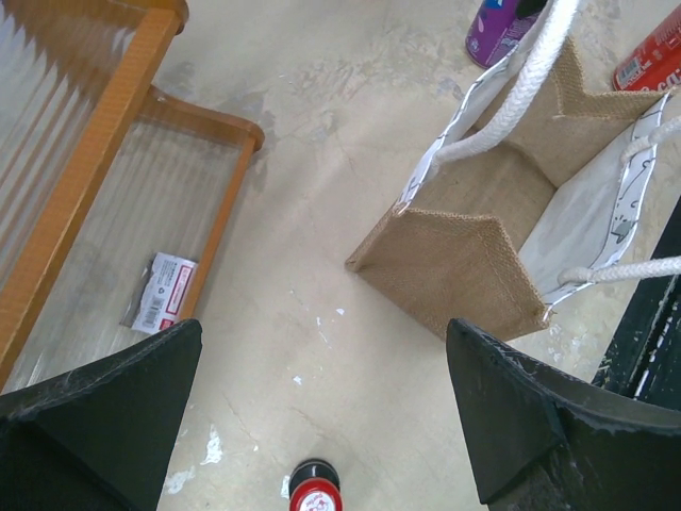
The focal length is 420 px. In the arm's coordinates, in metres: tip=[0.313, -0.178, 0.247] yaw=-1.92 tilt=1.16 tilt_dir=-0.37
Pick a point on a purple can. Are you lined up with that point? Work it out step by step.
Purple can: pixel (502, 21)
Going straight down, the gripper lands at: (316, 371)
Error right in the image ~ 0.182 m
Error up in the image ~ 0.343 m
Image right, in the arm's axes = (cos(yaw), sin(yaw)) = (cos(-1.92), sin(-1.92)) = (-0.342, -0.940)
Image up, in the arm's axes = (-sin(yaw), cos(yaw)) = (0.940, -0.342)
Move = error right * image right + error up * image up = 0.182 * (-0.342, -0.940) + 0.343 * (0.940, -0.342) = (0.260, -0.288) m
Target = tip + move = (0.313, -0.178) + (0.260, -0.288) = (0.573, -0.466) m
Length of the move = sqrt(0.260**2 + (-0.288)**2) = 0.388 m
Lined up (within 0.02 m)? 0.388 >= 0.02, so no
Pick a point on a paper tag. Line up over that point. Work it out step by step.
Paper tag: pixel (164, 293)
Going straight down, the gripper lands at: (316, 371)
Error right in the image ~ -0.131 m
Error up in the image ~ 0.061 m
Image right, in the arm's axes = (cos(yaw), sin(yaw)) = (cos(-1.92), sin(-1.92)) = (-0.342, -0.940)
Image up, in the arm's axes = (-sin(yaw), cos(yaw)) = (0.940, -0.342)
Move = error right * image right + error up * image up = -0.131 * (-0.342, -0.940) + 0.061 * (0.940, -0.342) = (0.102, 0.102) m
Target = tip + move = (0.313, -0.178) + (0.102, 0.102) = (0.415, -0.076) m
Length of the move = sqrt(0.102**2 + 0.102**2) = 0.144 m
Already lined up (within 0.02 m)? 0.144 >= 0.02, so no
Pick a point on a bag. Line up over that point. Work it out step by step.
Bag: pixel (476, 242)
Going straight down, the gripper lands at: (316, 371)
Error right in the image ~ 0.104 m
Error up in the image ~ 0.076 m
Image right, in the arm's axes = (cos(yaw), sin(yaw)) = (cos(-1.92), sin(-1.92)) = (-0.342, -0.940)
Image up, in the arm's axes = (-sin(yaw), cos(yaw)) = (0.940, -0.342)
Move = error right * image right + error up * image up = 0.104 * (-0.342, -0.940) + 0.076 * (0.940, -0.342) = (0.036, -0.124) m
Target = tip + move = (0.313, -0.178) + (0.036, -0.124) = (0.349, -0.302) m
Length of the move = sqrt(0.036**2 + (-0.124)**2) = 0.129 m
Already lined up (within 0.02 m)? 0.129 >= 0.02, so no
